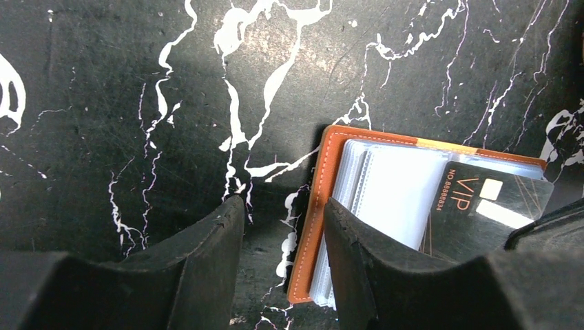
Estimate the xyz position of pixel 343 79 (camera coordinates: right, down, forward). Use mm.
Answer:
(28, -44, 147)

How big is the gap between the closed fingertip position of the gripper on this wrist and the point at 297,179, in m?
0.015

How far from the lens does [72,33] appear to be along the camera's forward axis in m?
0.112

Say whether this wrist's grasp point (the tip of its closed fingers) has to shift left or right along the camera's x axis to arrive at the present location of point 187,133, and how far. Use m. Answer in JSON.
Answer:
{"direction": "left", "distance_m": 0.042}

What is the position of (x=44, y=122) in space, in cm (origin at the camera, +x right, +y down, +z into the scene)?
(-9.7, -1.8, 11.8)

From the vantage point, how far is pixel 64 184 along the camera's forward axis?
0.127 metres

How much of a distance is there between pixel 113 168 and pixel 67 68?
0.142 feet

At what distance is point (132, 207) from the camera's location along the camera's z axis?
0.450ft

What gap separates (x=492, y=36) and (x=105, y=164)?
0.684ft

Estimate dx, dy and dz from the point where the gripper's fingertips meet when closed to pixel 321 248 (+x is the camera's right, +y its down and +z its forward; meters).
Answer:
(0.022, 0.028, 0.019)

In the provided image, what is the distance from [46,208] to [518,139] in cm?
26.4

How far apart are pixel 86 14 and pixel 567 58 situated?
0.258m

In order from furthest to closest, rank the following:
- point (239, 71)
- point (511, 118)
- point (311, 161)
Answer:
point (511, 118) > point (311, 161) > point (239, 71)

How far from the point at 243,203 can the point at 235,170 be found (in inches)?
0.65

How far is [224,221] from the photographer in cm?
10.8

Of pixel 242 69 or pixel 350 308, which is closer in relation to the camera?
pixel 350 308

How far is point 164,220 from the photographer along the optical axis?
143mm

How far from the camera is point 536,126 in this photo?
0.190m

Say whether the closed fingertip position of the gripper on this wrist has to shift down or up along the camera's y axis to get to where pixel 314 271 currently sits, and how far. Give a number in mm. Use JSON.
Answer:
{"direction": "down", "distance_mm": 43}

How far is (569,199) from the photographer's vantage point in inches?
8.69

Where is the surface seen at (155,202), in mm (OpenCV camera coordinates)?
(-61, 16, 140)

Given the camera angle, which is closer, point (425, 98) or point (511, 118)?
point (425, 98)

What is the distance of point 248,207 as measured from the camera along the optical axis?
0.153 meters

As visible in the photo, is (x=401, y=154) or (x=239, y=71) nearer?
(x=239, y=71)

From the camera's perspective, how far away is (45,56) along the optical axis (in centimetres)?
11.2

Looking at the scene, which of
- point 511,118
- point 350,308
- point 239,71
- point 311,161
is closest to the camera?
point 350,308

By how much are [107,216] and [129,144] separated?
0.036 meters
